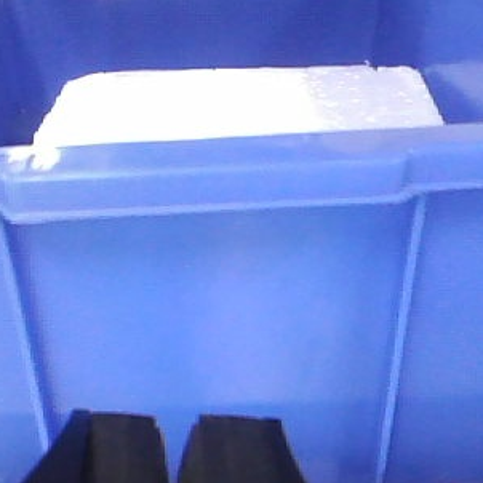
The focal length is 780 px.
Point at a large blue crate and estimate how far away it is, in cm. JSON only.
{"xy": [202, 269], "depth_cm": 27.3}
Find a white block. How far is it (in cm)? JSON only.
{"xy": [234, 106], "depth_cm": 49.4}
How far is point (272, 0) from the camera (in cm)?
64.4
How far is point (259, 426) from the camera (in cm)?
11.1
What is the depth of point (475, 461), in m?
0.330
